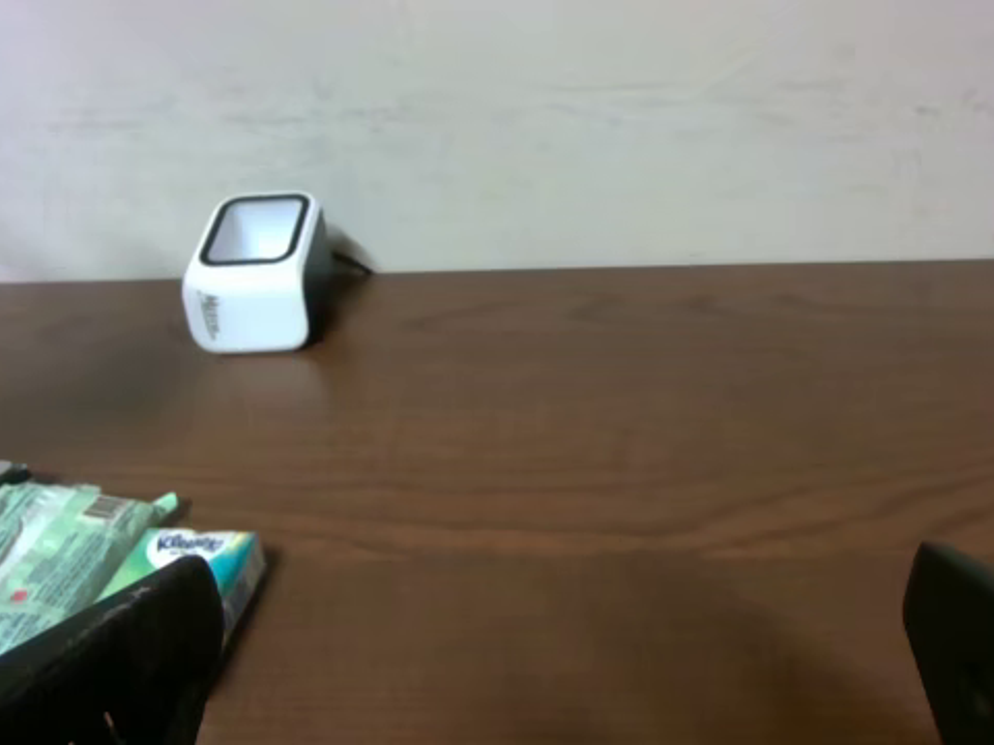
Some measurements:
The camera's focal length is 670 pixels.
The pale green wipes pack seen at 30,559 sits 29.7 centimetres from the gripper's fingertips.
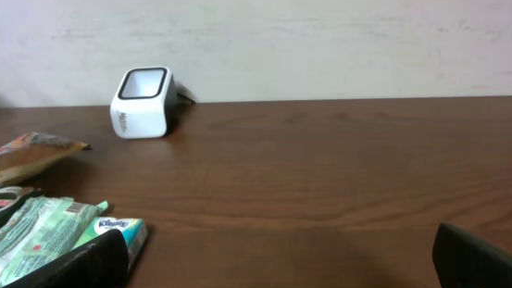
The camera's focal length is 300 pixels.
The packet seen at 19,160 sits 42.8 centimetres from the gripper's fingertips.
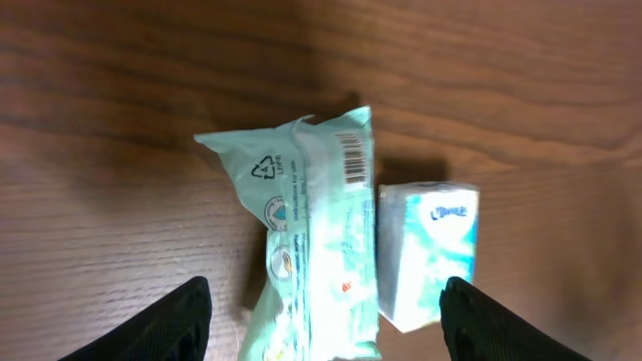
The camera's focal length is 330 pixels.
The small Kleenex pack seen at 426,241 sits 8.4 centimetres from the gripper's fingertips.
